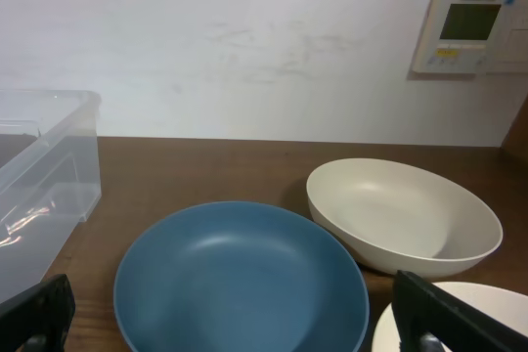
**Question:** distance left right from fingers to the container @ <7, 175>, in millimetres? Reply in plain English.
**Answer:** Laterally, the container @ <7, 175> lies away from the gripper tips by 157mm left.

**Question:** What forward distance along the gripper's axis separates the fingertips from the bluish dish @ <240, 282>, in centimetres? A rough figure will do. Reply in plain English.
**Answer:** In the pointing direction, the distance still to close between the jaws and the bluish dish @ <240, 282> is 17cm.

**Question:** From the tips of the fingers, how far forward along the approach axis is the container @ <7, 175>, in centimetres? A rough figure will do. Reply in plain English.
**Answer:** Ignoring sideways offset, the container @ <7, 175> is ahead of the fingertips along the gripper's pointing direction by 13cm.

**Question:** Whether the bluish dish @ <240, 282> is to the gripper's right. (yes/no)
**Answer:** Yes

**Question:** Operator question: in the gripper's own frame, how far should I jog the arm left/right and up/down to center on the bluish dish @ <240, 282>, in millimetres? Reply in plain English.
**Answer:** In the tool frame, pointing the fingers straight at the bluish dish @ <240, 282> calls for a shift of 14mm right and 156mm down.

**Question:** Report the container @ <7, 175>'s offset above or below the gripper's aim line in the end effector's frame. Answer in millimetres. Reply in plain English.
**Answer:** The up/down offset of the container @ <7, 175> from the tool axis, in gripper coordinates, is 23mm down.

